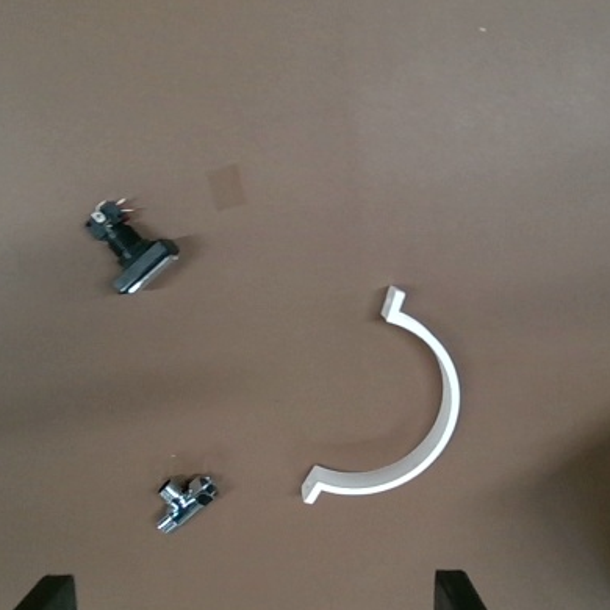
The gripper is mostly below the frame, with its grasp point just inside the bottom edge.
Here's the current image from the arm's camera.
For alignment with the white curved strip, the direction of travel is right.
The white curved strip lies ahead of the gripper tips, along the gripper axis, by 34.8 centimetres.
